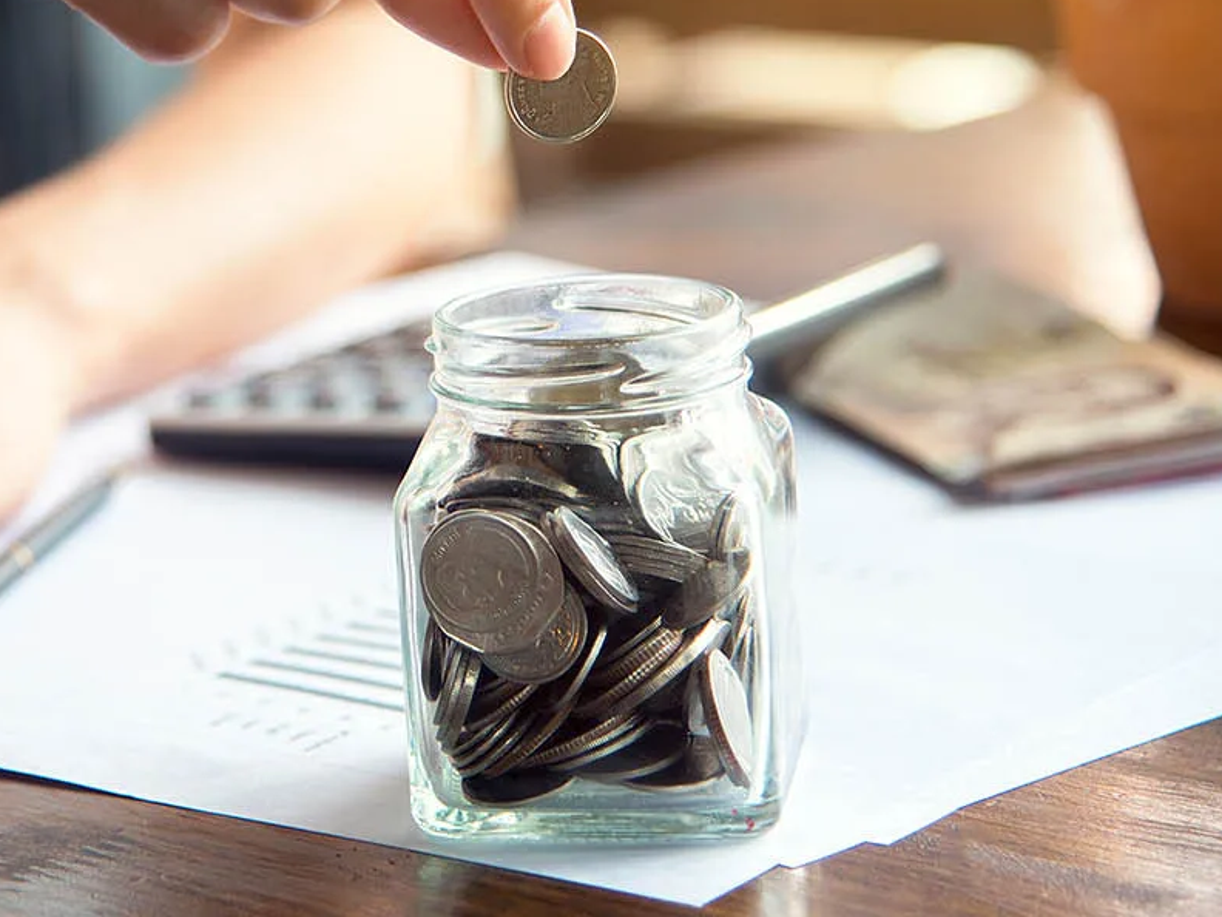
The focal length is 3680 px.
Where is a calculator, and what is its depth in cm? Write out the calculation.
Pixel: (398, 397)
Edges: (156, 439), (940, 272)
Size in the image = sqrt((940 - 156)^2 + (439 - 272)^2) = 802 px
True size: about 17.4 cm
Depth = focal length * true size / size in the image = 3680 * 17.4 / 802 = 79.8 cm
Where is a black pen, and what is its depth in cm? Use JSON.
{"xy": [13, 564], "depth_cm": 72.0}
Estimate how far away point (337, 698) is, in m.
0.644
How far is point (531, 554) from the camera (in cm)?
56.3
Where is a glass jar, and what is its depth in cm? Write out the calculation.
Pixel: (600, 568)
Edges: (596, 277), (605, 837)
Size in the image = sqrt((605 - 596)^2 + (837 - 277)^2) = 560 px
True size: about 8.7 cm
Depth = focal length * true size / size in the image = 3680 * 8.7 / 560 = 57.2 cm
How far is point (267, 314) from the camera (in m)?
0.886
